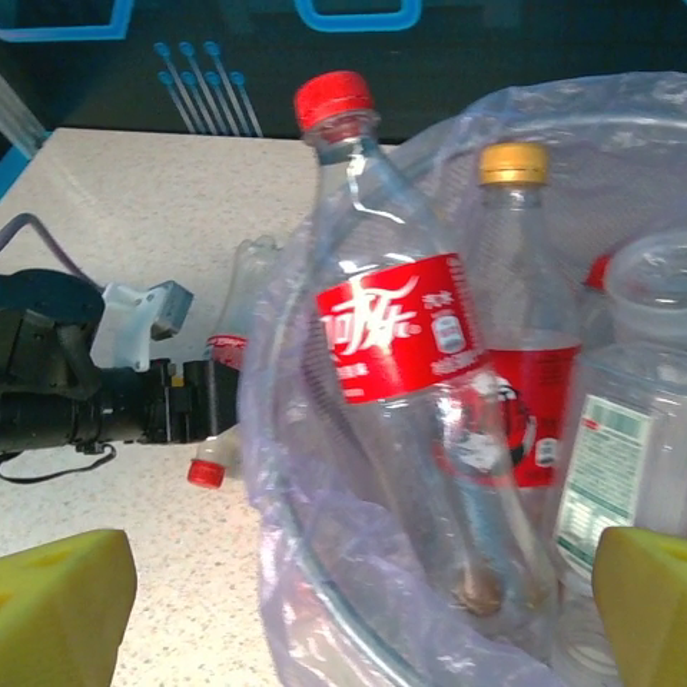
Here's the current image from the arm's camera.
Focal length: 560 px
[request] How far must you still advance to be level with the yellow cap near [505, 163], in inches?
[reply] Around 7.7 in.
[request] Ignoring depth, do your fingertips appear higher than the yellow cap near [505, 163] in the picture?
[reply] No.
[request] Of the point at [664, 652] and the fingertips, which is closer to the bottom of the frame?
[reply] The point at [664, 652].
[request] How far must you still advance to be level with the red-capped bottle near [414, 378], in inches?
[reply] Around 4.4 in.
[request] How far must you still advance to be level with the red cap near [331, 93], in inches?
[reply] Around 6.8 in.
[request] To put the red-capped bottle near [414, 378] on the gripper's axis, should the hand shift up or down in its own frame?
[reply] Down.
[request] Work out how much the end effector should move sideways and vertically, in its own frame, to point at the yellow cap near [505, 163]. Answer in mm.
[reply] Right 66 mm / up 36 mm.
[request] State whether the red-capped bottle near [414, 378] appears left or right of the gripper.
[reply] Right.
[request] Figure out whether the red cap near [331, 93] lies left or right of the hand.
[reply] Left.
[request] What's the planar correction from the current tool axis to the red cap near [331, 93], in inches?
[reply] Left 0.4 in / up 2.6 in.
